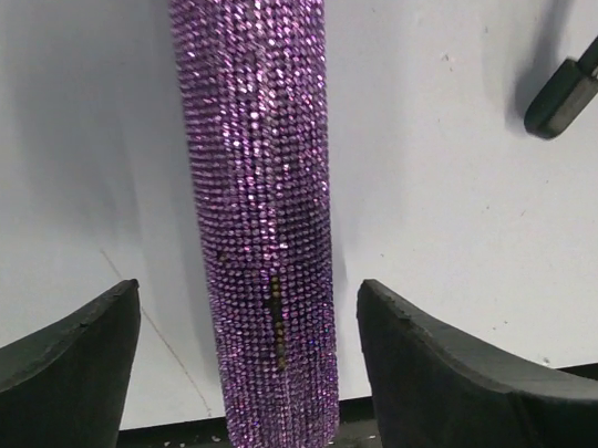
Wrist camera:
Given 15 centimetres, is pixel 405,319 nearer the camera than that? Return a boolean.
true

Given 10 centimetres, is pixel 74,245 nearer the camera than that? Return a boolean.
false

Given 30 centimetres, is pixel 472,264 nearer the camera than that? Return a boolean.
true

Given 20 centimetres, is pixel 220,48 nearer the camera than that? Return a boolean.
true

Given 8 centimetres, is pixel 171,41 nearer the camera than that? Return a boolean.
false

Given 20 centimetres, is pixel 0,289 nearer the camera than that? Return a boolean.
true

